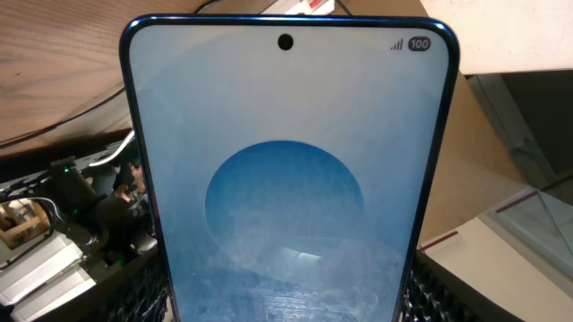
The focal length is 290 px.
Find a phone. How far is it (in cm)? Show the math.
Position in the image: (289, 106)
Opposite edges: (143, 168), (433, 170)
Size in pixels = √((433 - 143)² + (170 - 168)²) = 290 px
Real size ≈ 8.0 cm
Depth = focal length · real size / size in pixels = 290 · 8.0 / 290 = 8.0 cm
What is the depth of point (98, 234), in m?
0.417
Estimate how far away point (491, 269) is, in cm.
189.9
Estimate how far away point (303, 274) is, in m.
0.093
